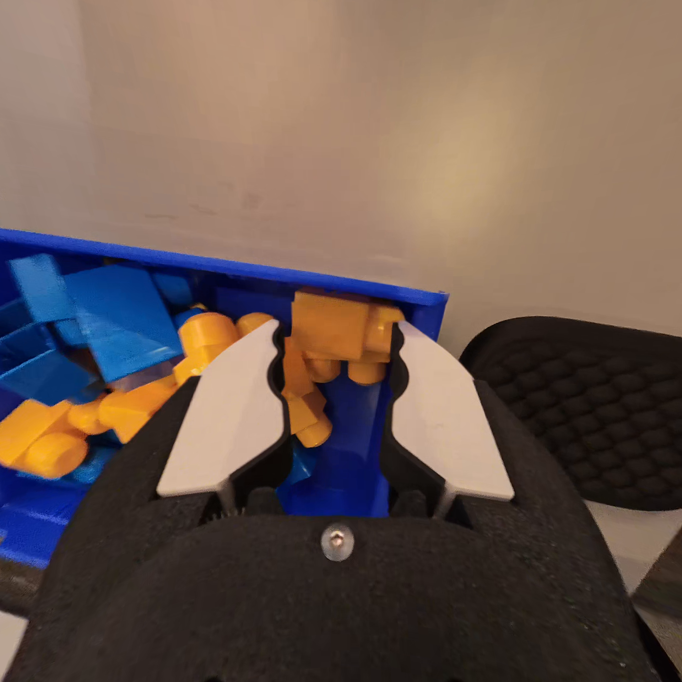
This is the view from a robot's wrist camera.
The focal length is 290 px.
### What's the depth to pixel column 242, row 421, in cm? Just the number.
7.6

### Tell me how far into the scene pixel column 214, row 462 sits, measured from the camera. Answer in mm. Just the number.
66

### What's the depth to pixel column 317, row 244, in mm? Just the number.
200

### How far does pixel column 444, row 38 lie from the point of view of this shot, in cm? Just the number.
15.6

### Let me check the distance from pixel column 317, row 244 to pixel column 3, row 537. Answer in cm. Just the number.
29.7

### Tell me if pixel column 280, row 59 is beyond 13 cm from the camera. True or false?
True.

